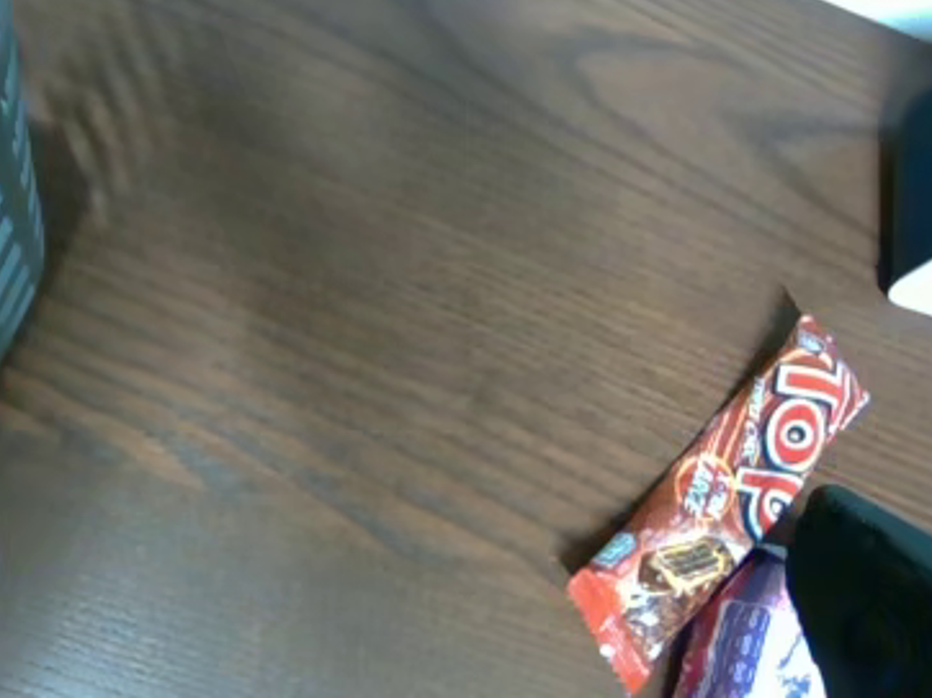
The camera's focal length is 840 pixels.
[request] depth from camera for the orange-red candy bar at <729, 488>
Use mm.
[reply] 347 millimetres
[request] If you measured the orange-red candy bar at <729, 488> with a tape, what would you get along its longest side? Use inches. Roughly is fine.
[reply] 6 inches
